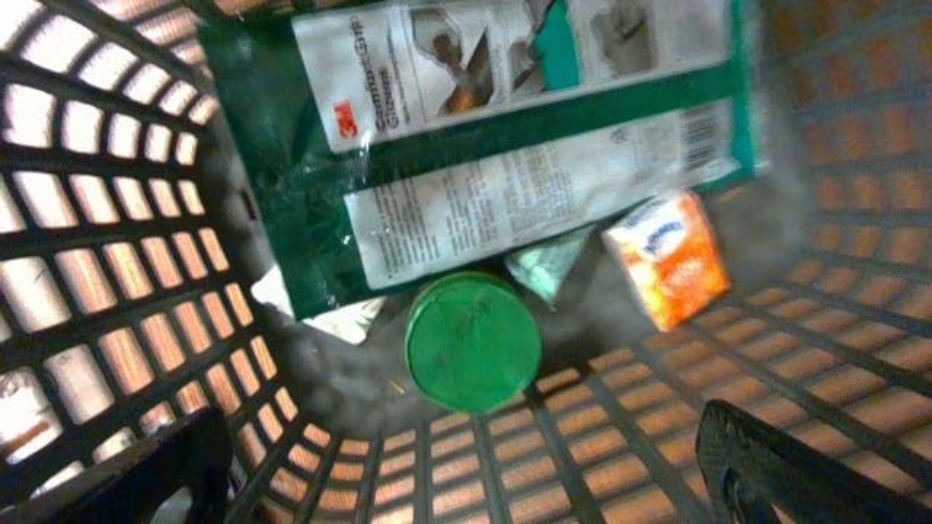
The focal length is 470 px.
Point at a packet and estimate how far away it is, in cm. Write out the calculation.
Position in the image: (661, 240)
Edges: (632, 281), (713, 234)
Apparent span = √((713 − 632)² + (281 − 234)²) = 94 px
Actual span ≈ 5.9 cm
Distance from the camera = focal length × actual span ÷ apparent span = 470 × 5.9 ÷ 94 = 29.5 cm
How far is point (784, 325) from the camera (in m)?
0.263
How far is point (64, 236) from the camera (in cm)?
18.4
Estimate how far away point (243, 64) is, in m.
0.207
